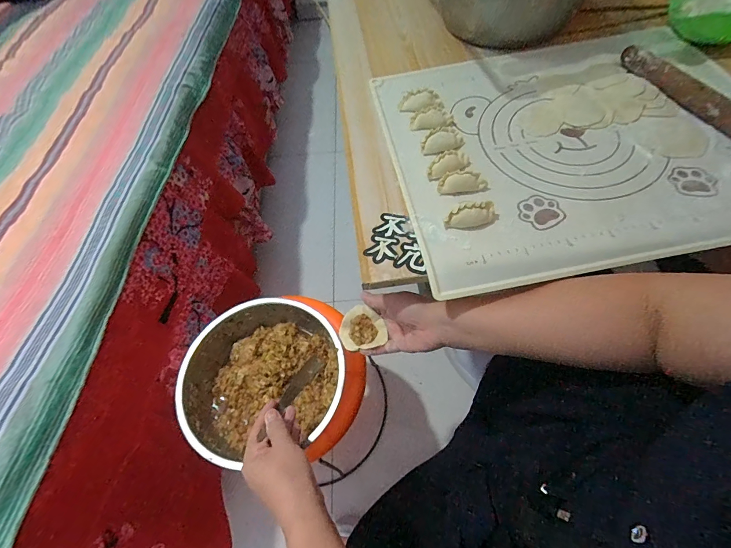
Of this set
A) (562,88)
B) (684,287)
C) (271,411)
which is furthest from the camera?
(562,88)

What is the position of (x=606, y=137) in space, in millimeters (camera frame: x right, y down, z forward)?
(318, -181, 457)

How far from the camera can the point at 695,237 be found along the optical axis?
1.226 feet

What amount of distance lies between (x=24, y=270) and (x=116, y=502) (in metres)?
0.334

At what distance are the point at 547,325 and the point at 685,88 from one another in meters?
0.394

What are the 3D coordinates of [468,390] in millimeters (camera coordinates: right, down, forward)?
(238, 269, 803)

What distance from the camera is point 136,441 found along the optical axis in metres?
0.515

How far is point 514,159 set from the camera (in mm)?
450

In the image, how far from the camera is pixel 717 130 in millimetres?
440

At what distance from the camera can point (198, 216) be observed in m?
0.702

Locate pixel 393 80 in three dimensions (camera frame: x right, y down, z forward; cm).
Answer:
(4.4, -31.2, 56.0)

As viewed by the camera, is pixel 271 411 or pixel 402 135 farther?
pixel 402 135

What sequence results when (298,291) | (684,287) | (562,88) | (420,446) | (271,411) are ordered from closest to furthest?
(684,287) → (271,411) → (562,88) → (420,446) → (298,291)

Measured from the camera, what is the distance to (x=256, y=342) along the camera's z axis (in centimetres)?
54.3

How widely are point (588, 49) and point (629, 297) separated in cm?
47.6

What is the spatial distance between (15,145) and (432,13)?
75.5 cm

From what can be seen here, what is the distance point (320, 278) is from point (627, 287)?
86.9cm

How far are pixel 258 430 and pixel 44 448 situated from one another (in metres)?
0.236

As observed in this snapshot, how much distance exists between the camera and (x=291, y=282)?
1.101 meters

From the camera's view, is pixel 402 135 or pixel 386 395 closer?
pixel 402 135

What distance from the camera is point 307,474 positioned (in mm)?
341

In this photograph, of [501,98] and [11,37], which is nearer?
[501,98]

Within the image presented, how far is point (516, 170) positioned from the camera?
0.439m
